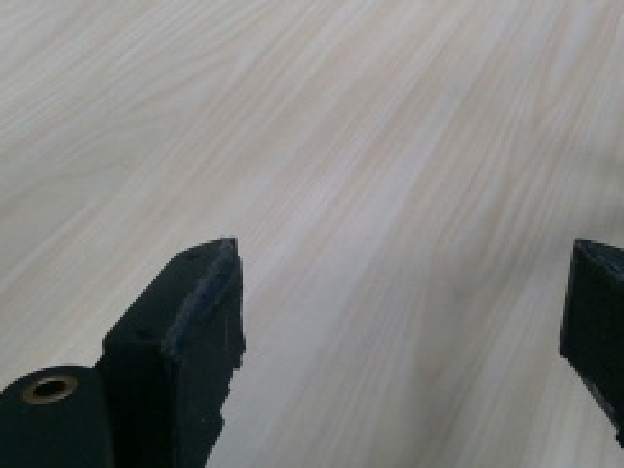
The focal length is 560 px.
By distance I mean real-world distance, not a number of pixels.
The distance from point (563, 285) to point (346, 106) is 14.1 cm.
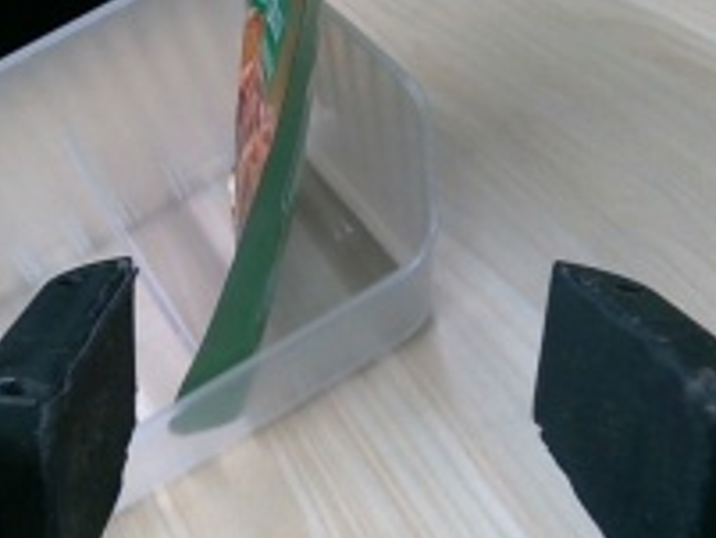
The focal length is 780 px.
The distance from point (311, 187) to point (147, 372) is 10.5 cm.
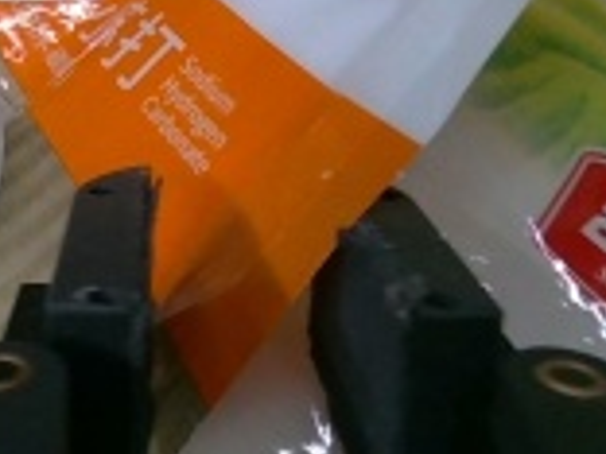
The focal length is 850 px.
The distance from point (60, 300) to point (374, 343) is 2.9 cm.
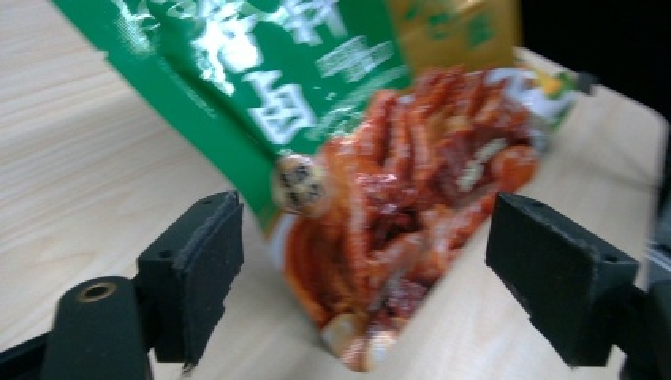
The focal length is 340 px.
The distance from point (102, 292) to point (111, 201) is 14.5 cm.
